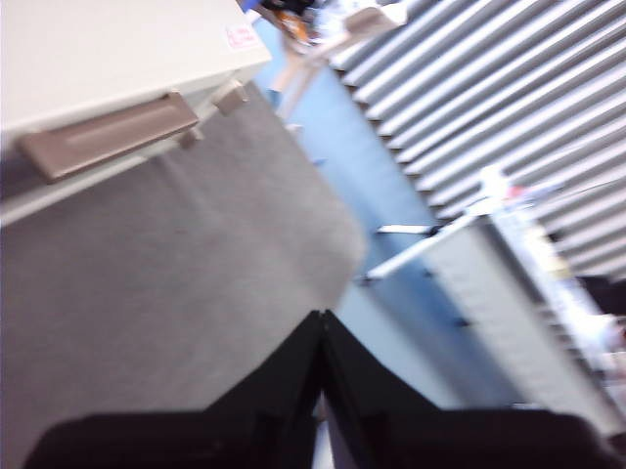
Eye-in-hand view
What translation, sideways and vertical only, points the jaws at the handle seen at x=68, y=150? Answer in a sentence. To line the gripper up with the handle seen at x=68, y=150, it should move 14.2 cm left and 2.7 cm up.
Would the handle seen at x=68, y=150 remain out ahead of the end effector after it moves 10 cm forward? yes
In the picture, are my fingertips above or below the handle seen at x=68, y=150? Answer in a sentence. In the picture, the fingertips are below the handle seen at x=68, y=150.
